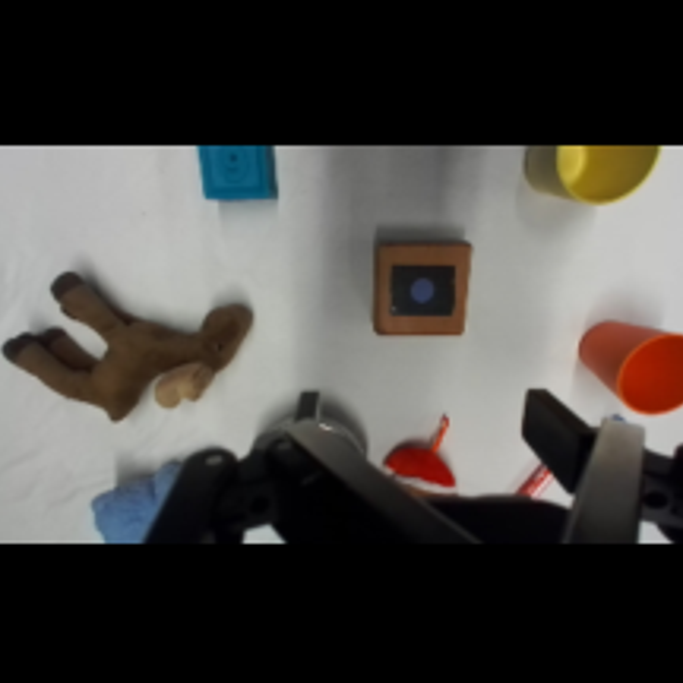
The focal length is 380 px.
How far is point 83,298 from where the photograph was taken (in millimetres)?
367

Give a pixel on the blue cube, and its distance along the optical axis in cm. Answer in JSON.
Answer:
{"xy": [238, 172], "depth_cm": 32.5}

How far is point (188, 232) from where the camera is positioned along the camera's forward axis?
38.5cm

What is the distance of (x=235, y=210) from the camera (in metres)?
0.379

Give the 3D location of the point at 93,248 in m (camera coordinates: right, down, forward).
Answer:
(-0.250, -0.094, 0.391)

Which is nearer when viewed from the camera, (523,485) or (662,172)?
(662,172)

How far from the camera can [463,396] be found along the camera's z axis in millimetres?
432

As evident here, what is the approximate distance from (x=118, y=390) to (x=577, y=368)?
1.595 feet

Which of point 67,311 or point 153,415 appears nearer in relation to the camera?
point 67,311

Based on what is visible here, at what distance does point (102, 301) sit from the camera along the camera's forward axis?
0.379 m

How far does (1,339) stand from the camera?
41.9 cm

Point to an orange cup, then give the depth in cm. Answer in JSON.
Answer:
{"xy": [643, 368], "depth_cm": 39.4}

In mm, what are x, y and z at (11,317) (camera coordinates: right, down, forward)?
(-351, -25, 412)

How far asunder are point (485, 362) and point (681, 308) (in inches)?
8.31

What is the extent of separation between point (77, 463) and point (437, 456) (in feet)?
1.415

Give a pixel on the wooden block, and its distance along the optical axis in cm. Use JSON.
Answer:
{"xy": [422, 286], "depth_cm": 36.1}

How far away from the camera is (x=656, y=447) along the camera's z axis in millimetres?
446

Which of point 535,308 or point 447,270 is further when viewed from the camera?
point 535,308

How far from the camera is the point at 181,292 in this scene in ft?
1.319

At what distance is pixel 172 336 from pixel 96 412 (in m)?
0.157
